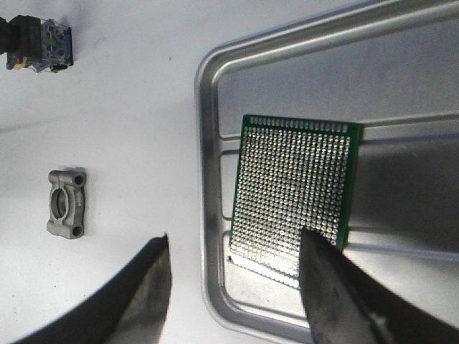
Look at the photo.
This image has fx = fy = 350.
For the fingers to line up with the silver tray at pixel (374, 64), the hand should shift 0.060m right.
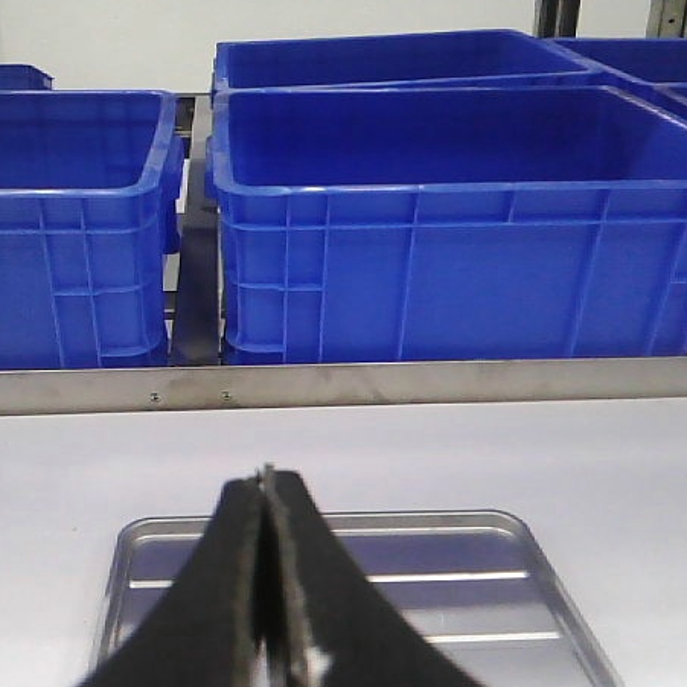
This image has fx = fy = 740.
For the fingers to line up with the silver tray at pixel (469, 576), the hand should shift 0.116m right.
